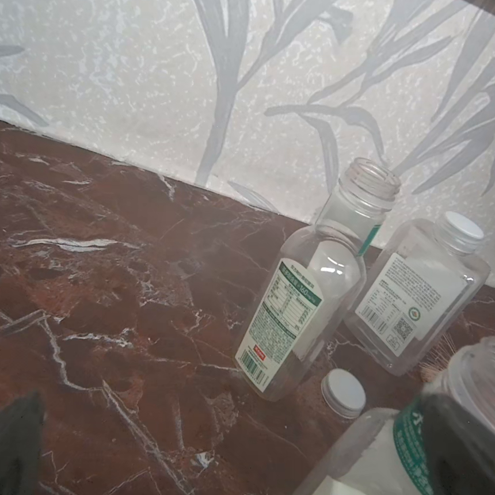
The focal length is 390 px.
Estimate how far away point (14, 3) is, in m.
0.50
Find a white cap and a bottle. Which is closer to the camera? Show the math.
White cap: pixel (343, 393), depth ≈ 35.7 cm
Bottle: pixel (317, 275), depth ≈ 27.9 cm
Depths: 27.9 < 35.7
Closer to the camera: bottle
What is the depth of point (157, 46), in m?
0.53
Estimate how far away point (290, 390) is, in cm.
34.1
